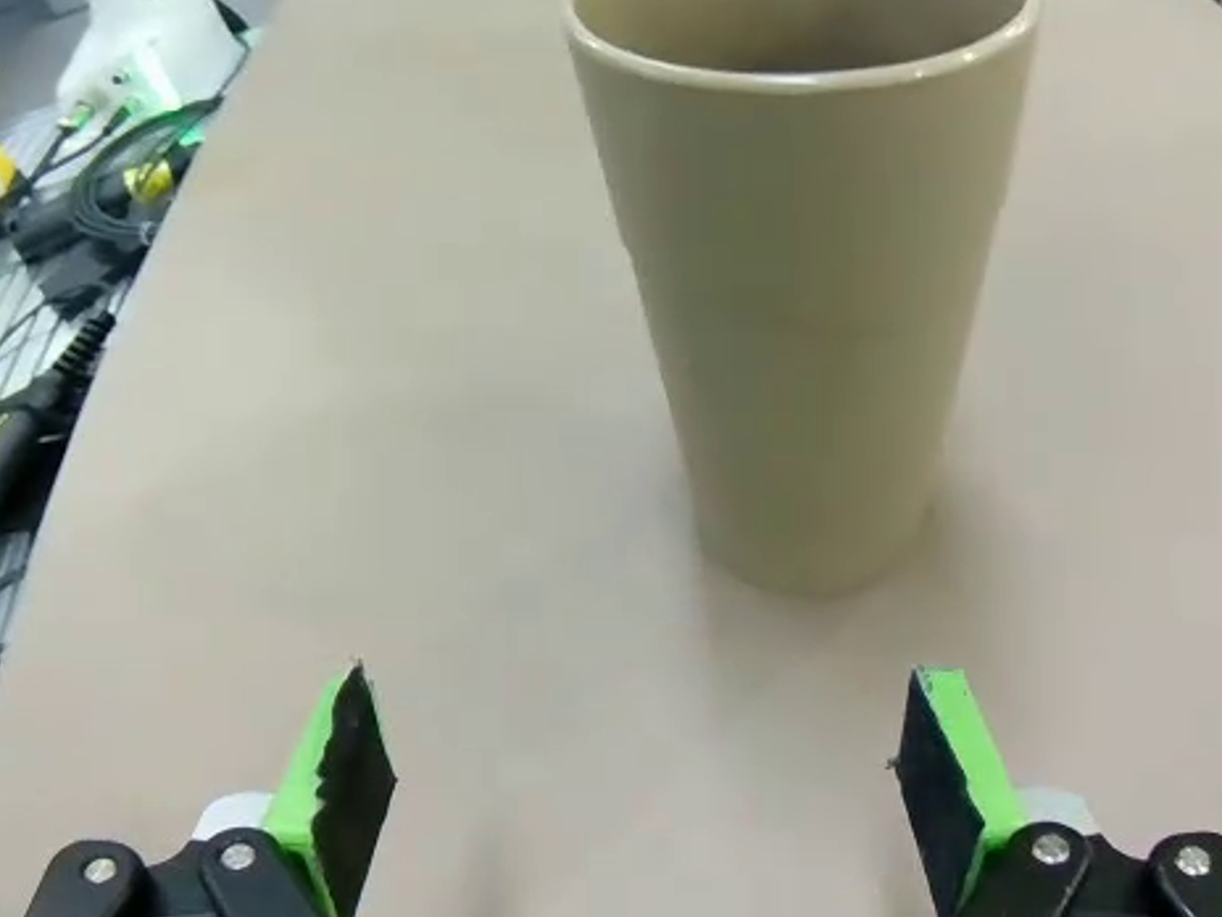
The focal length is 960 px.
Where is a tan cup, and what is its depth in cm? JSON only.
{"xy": [770, 119], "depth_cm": 13.9}
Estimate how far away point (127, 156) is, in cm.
74.0
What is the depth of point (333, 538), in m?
0.287
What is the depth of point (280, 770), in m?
0.235
